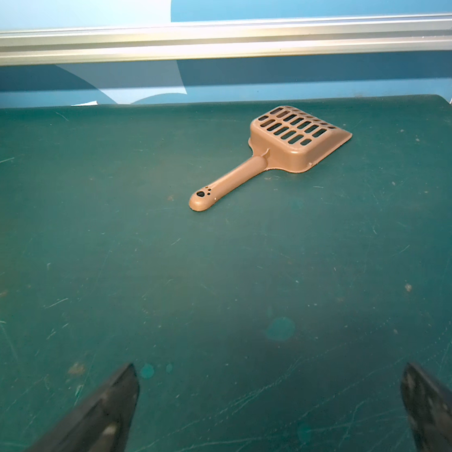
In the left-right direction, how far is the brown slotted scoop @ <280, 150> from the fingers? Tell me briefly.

Looks like 1.6 cm to the right.

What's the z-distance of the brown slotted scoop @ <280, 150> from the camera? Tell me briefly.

Looks like 29.1 cm.

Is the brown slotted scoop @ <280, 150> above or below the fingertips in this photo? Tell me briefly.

The brown slotted scoop @ <280, 150> appears above the fingertips in the photo.

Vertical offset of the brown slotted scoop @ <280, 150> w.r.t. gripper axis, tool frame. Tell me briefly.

Shift 3.3 cm up to line up.

